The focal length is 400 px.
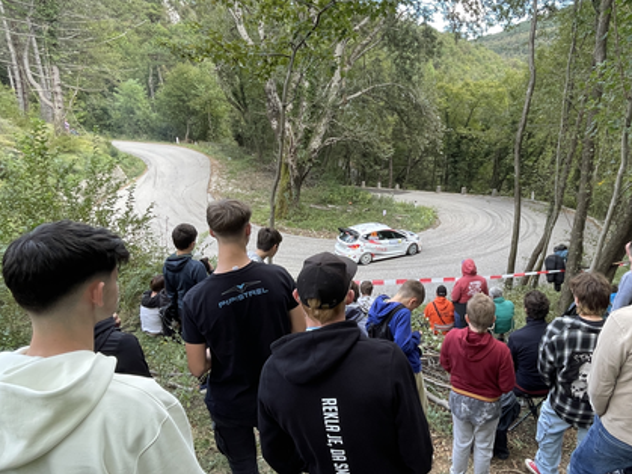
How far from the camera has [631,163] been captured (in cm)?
458

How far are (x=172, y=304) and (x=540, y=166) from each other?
24256 millimetres

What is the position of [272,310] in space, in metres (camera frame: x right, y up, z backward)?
(-0.23, -0.44, -2.55)

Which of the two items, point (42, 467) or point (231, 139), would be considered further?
point (231, 139)

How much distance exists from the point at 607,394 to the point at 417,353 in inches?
64.8

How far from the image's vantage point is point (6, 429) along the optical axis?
1.24m

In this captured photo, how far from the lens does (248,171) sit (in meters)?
28.8

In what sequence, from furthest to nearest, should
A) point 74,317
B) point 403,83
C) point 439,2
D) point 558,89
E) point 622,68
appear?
point 403,83, point 439,2, point 558,89, point 622,68, point 74,317

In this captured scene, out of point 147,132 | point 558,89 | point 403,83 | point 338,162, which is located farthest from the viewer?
point 147,132

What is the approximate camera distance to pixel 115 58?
3028 centimetres

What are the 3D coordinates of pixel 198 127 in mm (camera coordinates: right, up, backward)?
(-10987, 11016, -43230)

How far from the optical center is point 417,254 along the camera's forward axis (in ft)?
53.1

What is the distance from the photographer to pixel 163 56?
46270 mm

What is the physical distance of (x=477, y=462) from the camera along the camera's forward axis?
295cm

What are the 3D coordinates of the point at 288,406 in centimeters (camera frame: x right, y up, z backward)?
(-9, -73, -180)

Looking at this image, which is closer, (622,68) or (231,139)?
(622,68)

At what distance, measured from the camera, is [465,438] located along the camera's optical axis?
2969 millimetres

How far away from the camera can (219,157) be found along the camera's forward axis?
109 ft

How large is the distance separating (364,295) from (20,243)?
423 centimetres

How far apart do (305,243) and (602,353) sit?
14972 millimetres

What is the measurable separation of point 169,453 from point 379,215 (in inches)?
824

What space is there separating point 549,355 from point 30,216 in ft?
20.5

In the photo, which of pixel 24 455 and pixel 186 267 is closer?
pixel 24 455
